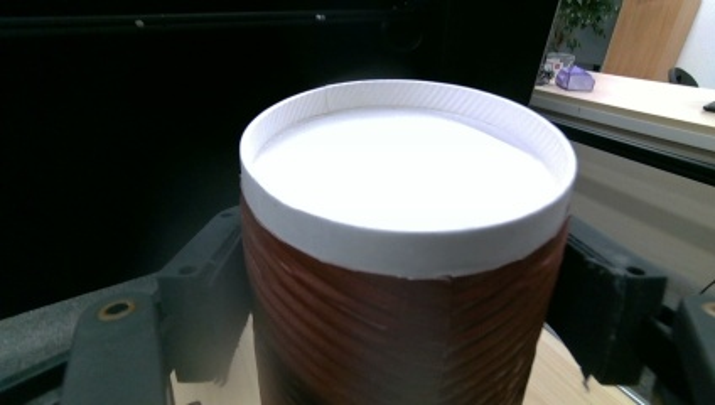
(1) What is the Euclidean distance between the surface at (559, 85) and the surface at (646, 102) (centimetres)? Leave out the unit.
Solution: 31.8
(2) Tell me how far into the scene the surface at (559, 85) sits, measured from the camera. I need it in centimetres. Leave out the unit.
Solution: 151.4
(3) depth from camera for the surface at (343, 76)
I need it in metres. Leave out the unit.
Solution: 1.299
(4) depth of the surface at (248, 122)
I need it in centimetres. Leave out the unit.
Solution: 124.2
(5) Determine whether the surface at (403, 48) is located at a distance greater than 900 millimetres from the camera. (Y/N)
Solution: Y
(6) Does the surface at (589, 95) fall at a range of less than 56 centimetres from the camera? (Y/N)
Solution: N
